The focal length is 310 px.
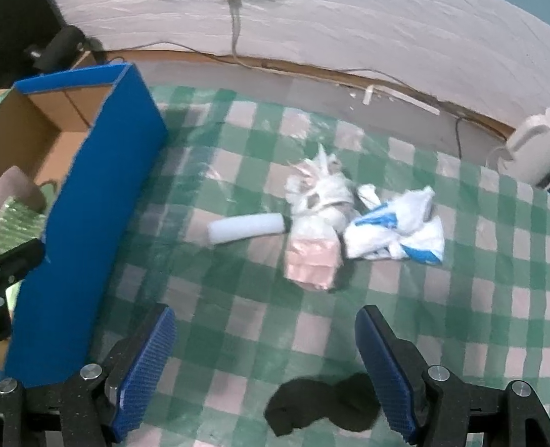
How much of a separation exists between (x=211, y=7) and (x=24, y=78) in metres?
0.722

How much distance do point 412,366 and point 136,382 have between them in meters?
0.077

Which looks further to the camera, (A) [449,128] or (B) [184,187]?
(A) [449,128]

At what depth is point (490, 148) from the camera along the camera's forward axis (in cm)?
76.0

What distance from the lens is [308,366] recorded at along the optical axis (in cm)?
25.6

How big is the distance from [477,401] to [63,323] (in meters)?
0.280

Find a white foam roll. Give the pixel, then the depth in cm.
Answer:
[247,227], 28.4 cm

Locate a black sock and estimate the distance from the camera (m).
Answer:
(323, 403), 0.216 m

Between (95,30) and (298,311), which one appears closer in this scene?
(298,311)

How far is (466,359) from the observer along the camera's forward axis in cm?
25.3

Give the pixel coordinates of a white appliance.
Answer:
[538, 146]

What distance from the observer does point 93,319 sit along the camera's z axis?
0.257m

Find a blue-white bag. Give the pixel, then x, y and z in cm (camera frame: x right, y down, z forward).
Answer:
[399, 227], at (10.8, 0.3, 25.6)

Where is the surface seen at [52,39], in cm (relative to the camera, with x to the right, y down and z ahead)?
(-82.0, -69.8, 78.9)

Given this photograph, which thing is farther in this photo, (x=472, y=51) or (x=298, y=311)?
(x=472, y=51)

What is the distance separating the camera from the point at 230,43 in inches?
33.01

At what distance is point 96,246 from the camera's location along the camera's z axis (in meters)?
0.252

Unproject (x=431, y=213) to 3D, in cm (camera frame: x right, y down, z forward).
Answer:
(16.7, -1.1, 30.3)

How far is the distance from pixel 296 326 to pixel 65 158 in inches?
14.37

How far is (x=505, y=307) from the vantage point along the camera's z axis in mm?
267

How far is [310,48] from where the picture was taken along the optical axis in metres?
0.785
